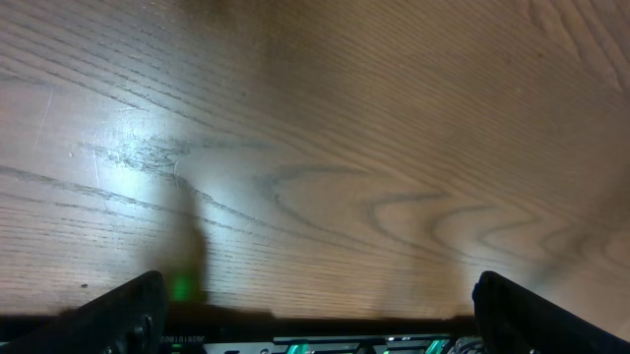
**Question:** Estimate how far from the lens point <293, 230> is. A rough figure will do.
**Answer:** 31 centimeters

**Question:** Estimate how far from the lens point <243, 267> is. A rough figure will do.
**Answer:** 31 centimeters

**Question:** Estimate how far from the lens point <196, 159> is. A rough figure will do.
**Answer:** 25 centimeters

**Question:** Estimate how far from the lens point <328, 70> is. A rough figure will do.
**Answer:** 25 centimeters

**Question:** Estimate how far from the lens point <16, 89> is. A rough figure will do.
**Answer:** 19 centimeters

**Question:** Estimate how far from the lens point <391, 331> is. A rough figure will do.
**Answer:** 45 centimeters

